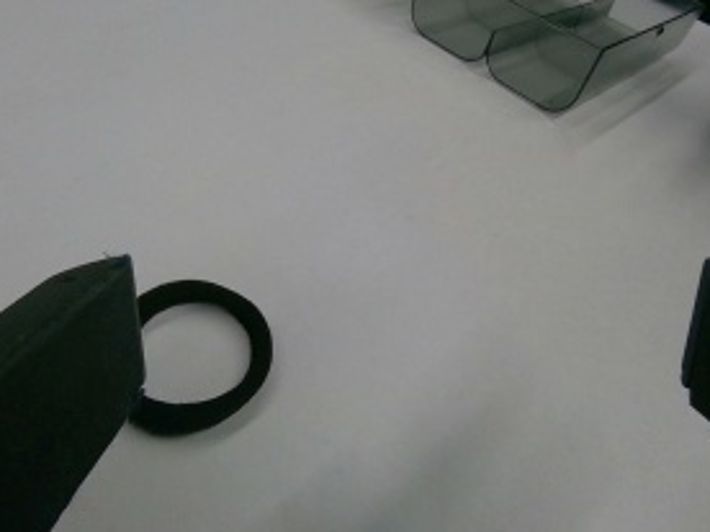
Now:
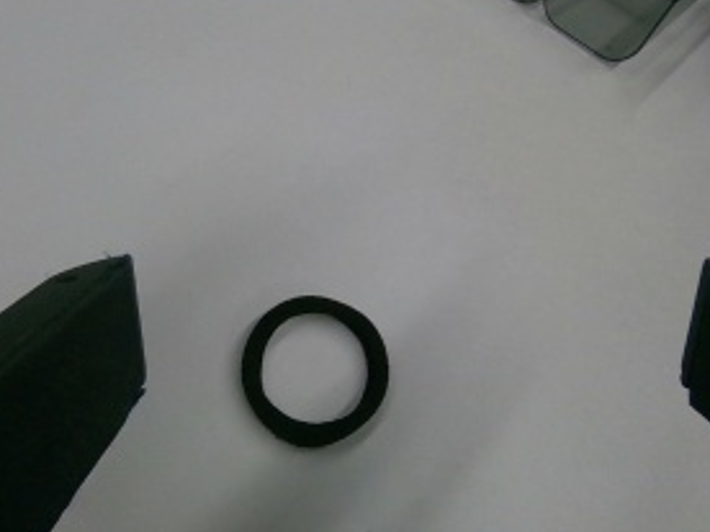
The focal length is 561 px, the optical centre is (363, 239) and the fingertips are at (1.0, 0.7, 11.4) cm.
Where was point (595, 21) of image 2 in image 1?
[539, 80]
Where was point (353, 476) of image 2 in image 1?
[213, 473]
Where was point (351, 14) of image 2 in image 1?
[297, 58]
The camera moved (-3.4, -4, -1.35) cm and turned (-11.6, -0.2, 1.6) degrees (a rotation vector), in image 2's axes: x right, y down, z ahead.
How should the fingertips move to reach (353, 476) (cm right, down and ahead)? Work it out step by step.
Match in image 1: (213, 473)
Lens distortion: small
Without the rotation = (213, 473) rotated by (11.6, 0.2, -1.6) degrees = (229, 352)
Parallax in x = 229 - 353 = -124 px
Pixels from centre = 229 - 363 = -134 px
Depth = (focal length * move right - pixels from centre * move ahead) / parallax = (561 * (-3.4) - (-134) * (-1.35)) / (-124) = (-1907.4 - 180.9) / (-124) = -2088.3 / (-124) = 16.8 cm
Right of the camera = (x - centre x) * depth / focal length = (353 - 363) * 16.8 / 561 = -0.3 cm
Down from the camera = (y - centre y) * depth / focal length = (476 - 239) * 16.8 / 561 = 7.1 cm
From the fingertips = (right, down, depth) - fingertips = (-0.3, 7.1, 16.8) - (1.0, 0.7, 11.4) = (-1.3, 6.4, 5.4) cm
Is that point where the fingertips would close? no
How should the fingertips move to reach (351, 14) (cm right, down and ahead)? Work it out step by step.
Match in image 1: (297, 58)
Lens distortion: small
Without the rotation = (297, 58) rotated by (11.6, 0.2, -1.6) degrees = (286, -76)
Parallax in y = -76 - 14 = -90 px
Pixels from centre = -76 - 239 = -315 px
Depth = (focal length * move down - pixels from centre * move ahead) / parallax = (561 * (-4) - (-315) * (-1.35)) / (-90) = (-2244 - 425.25) / (-90) = -2669.25 / (-90) = 29.7 cm
Right of the camera = (x - centre x) * depth / focal length = (351 - 363) * 29.7 / 561 = -0.6 cm
Down from the camera = (y - centre y) * depth / focal length = (14 - 239) * 29.7 / 561 = -11.9 cm
From the fingertips = (right, down, depth) - fingertips = (-0.6, -11.9, 29.7) - (1.0, 0.7, 11.4) = (-1.6, -12.6, 18.3) cm
Is that point where the fingertips would close? no
